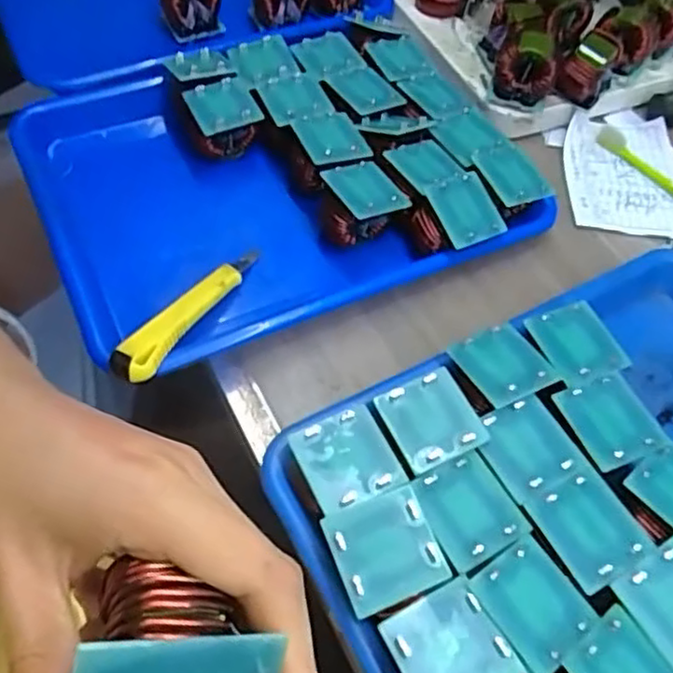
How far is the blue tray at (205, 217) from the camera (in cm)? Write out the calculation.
Edge pixels: (94, 364), (554, 199)
True span ≈ 34.4 cm
Apparent span = sqrt((554 - 94)^2 + (364 - 199)^2) = 489 px
Focal length ≈ 680 px
Depth = focal length * true span / apparent span = 680 * 34.4 / 489 = 47.8 cm
